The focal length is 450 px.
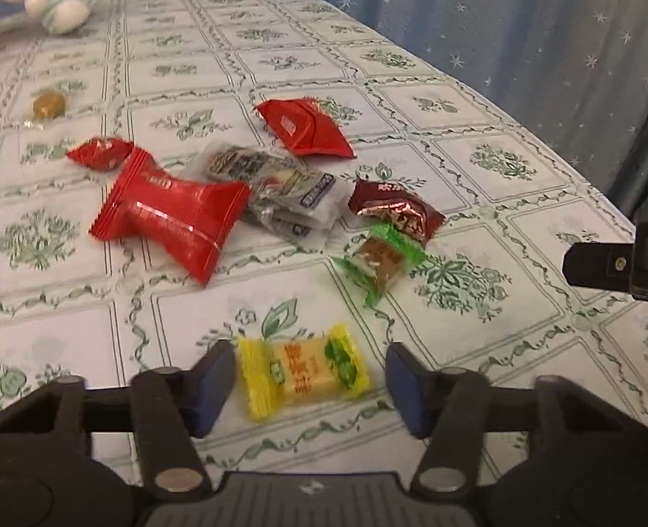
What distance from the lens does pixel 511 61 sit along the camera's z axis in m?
0.856

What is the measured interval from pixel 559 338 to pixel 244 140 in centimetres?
22.3

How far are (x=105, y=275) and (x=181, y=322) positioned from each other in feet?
0.151

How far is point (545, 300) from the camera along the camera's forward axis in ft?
0.708

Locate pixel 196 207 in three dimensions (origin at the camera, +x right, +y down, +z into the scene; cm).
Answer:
(-5.6, -2.4, 19.2)

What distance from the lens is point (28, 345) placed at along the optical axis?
0.159 m

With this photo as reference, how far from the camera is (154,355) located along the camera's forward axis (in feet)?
0.552

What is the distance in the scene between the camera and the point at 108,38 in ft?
1.300

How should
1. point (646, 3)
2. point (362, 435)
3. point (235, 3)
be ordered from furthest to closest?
point (646, 3)
point (235, 3)
point (362, 435)

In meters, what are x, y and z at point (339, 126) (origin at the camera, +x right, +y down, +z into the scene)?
(0.012, -0.098, 0.314)

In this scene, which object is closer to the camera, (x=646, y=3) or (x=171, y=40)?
(x=171, y=40)

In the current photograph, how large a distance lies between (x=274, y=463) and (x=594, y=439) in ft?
0.362

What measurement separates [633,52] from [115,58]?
1096 mm

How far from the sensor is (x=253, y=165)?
22.9 cm

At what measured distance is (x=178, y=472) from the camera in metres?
0.063

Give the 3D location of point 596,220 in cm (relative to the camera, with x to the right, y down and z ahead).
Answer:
(19.1, -2.8, 27.3)

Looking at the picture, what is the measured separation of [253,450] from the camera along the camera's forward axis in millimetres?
148

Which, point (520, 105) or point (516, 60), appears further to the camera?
point (520, 105)

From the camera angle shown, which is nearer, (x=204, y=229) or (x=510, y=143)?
(x=204, y=229)

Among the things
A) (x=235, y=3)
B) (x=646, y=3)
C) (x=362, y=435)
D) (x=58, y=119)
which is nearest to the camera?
(x=362, y=435)

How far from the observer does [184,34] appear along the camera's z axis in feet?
1.347

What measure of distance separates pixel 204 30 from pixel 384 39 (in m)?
0.199

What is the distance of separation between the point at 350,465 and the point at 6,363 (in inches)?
5.68
